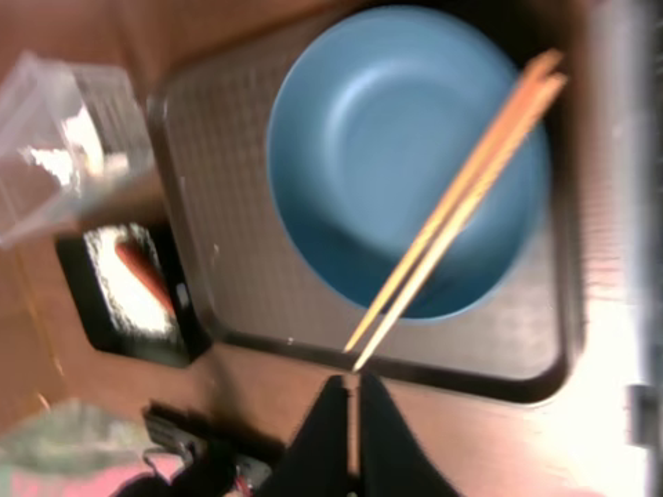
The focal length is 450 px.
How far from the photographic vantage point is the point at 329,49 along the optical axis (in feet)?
0.949

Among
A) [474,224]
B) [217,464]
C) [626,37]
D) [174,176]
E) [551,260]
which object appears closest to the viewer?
[626,37]

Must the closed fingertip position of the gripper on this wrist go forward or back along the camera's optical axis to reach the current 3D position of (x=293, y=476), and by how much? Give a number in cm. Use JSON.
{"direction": "back", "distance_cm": 3.9}

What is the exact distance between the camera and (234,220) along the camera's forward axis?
18.31 inches

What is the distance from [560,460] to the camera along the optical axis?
0.329 m

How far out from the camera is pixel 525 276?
0.303 m

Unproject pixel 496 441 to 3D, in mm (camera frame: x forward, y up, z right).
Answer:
(357, -156, 133)

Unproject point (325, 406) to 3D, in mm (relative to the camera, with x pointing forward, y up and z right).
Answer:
(77, -27, -1)

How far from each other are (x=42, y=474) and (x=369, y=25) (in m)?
1.095

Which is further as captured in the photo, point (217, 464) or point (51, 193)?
point (51, 193)

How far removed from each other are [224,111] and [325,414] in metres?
0.400

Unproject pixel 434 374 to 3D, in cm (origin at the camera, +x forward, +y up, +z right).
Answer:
(37.1, -10.5, 8.6)

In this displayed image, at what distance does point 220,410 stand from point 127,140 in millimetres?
359

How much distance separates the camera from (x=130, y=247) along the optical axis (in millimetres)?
582

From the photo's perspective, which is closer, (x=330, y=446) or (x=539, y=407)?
(x=330, y=446)

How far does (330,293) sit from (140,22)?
0.346 metres

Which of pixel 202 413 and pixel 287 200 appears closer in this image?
pixel 287 200

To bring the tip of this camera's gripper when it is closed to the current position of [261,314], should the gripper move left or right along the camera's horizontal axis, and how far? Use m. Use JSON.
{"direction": "left", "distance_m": 0.077}

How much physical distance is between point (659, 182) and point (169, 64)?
43.6cm

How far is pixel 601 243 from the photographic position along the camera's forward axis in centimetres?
27.0

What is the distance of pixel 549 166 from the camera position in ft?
0.898

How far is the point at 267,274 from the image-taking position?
459 mm

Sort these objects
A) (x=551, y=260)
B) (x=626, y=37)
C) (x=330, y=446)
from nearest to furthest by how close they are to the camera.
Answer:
(x=330, y=446) < (x=626, y=37) < (x=551, y=260)

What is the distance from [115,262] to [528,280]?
556 millimetres

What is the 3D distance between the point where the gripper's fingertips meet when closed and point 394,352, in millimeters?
304

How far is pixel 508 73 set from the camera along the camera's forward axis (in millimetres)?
227

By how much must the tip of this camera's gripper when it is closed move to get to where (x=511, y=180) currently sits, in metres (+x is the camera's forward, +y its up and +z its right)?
(0.182, 0.077, 0.111)
